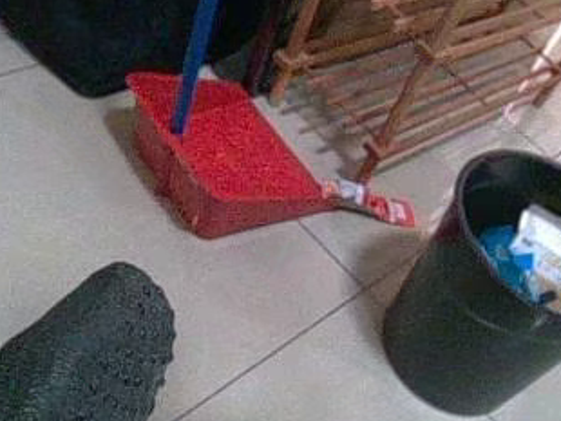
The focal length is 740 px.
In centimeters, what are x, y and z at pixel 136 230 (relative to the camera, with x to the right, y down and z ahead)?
(-17.2, 2.5, 89.3)

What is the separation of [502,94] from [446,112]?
147 millimetres

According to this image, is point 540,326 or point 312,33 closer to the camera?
point 540,326

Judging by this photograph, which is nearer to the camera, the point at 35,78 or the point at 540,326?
the point at 540,326

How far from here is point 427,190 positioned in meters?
1.130

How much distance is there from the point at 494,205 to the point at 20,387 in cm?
87.6

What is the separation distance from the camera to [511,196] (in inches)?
35.03

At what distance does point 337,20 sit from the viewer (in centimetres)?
106.3

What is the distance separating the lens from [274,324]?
0.875 m

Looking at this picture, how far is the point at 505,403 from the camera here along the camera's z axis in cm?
90.1

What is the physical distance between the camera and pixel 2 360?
0.239ft

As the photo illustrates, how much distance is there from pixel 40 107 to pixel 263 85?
314mm

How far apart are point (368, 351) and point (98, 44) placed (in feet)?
1.693

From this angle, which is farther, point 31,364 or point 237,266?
point 237,266

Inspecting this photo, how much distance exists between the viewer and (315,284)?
3.053ft

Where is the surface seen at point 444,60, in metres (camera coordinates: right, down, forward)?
(0.201, -0.183, 0.898)

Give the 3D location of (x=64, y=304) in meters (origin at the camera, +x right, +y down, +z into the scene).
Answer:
(-0.024, 0.011, 0.085)

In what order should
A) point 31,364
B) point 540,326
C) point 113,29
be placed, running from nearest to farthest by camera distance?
point 31,364 < point 540,326 < point 113,29

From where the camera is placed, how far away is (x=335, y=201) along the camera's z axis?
39.91 inches

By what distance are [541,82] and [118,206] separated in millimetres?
794

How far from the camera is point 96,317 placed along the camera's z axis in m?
0.081

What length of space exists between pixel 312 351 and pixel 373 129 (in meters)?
0.405

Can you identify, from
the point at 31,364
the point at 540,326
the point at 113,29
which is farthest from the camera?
the point at 113,29
